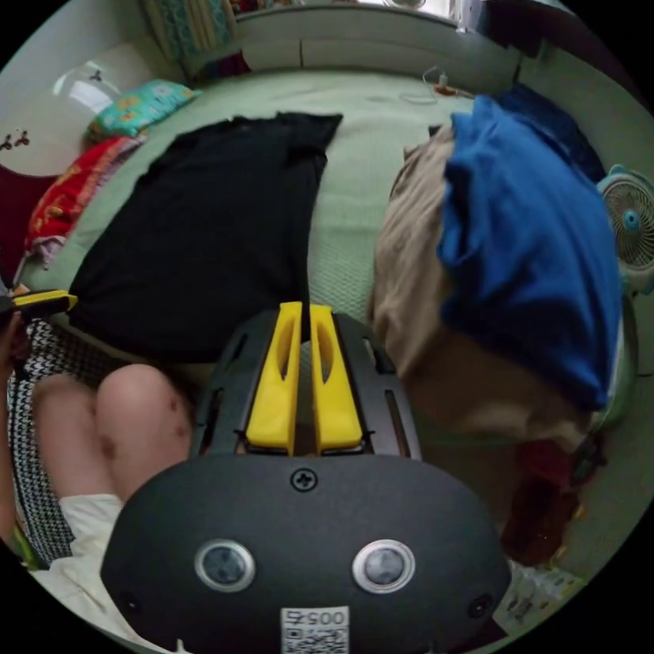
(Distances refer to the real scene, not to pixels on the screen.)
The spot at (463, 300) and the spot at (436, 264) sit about 61 mm from each other.
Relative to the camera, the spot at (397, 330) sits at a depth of 173 mm.
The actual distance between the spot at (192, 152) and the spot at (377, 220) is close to 551 mm.
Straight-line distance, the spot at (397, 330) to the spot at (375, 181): 333 mm.
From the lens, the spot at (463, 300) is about 113 mm away.
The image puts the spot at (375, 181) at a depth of 356 mm.
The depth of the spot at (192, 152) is 413 mm.
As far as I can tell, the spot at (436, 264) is 162 mm from the camera.
